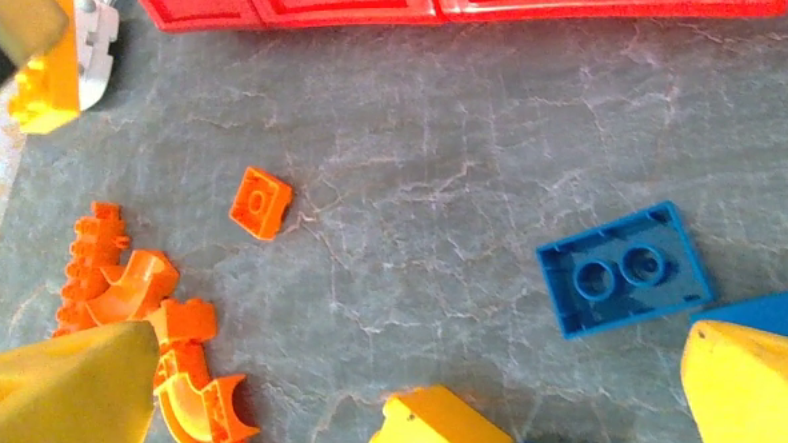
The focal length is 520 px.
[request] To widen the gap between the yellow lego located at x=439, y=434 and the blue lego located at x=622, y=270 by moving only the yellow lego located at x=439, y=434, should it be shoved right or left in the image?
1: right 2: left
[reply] 2: left
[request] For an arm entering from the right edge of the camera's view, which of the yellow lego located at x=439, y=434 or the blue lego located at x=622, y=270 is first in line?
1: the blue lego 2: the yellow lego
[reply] 1: the blue lego
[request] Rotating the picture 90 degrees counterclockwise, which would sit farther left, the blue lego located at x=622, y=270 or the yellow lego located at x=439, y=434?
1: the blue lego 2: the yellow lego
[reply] 1: the blue lego
